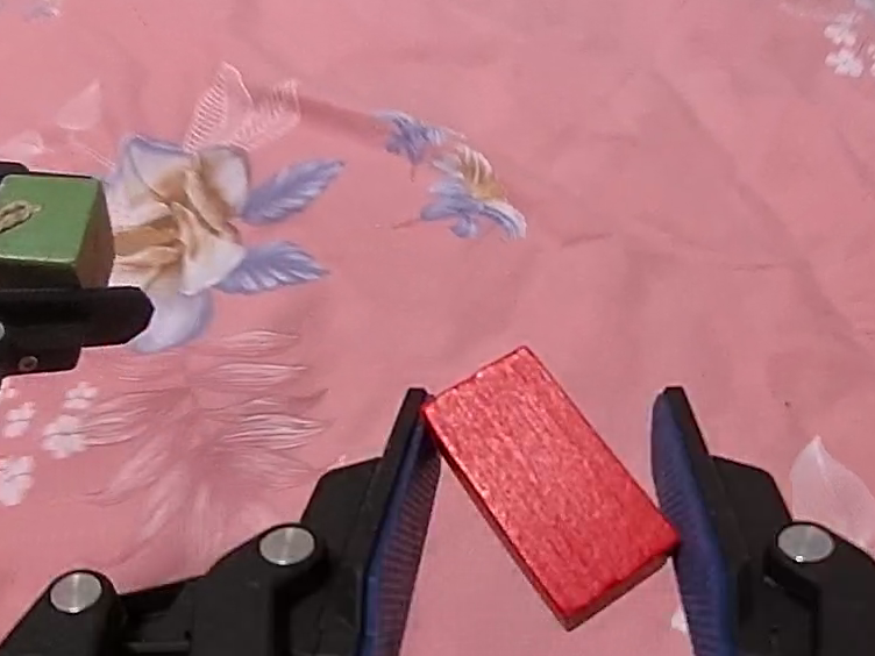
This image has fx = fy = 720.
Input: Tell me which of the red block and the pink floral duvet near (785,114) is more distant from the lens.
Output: the pink floral duvet
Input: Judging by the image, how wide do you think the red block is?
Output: around 20 mm
